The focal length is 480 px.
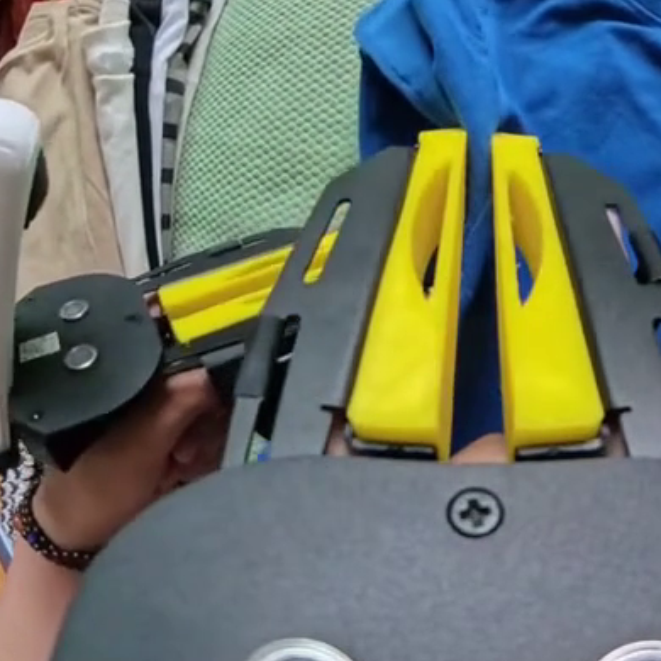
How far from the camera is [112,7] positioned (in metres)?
0.27

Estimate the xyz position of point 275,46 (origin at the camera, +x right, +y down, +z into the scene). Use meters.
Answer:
(-0.049, -0.188, 0.295)

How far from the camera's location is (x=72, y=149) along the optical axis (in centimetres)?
32.3

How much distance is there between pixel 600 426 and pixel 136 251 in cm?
31.0

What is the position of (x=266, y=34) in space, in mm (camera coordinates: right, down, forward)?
(-58, -202, 300)

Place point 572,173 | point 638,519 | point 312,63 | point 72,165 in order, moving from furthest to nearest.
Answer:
point 72,165 > point 312,63 > point 572,173 > point 638,519

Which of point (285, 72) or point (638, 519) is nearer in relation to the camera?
point (638, 519)

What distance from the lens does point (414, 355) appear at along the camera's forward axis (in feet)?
0.24

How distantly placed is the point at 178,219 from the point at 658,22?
33.8cm

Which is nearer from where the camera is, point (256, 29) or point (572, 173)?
point (572, 173)

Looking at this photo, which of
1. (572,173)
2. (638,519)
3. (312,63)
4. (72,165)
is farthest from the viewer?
(72,165)

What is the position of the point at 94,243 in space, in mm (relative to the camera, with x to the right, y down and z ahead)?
(-162, -46, 314)

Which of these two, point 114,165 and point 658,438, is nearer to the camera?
point 658,438

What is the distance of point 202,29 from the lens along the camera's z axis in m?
0.34

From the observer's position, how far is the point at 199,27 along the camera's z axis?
328mm

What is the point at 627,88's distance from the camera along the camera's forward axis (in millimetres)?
154

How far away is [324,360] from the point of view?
77 millimetres

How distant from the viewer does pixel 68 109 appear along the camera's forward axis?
0.996 ft

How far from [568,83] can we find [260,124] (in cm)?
20.2

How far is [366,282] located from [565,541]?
0.05 metres

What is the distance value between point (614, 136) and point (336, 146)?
0.15m

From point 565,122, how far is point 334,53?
159 millimetres

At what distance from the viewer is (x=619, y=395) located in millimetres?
61
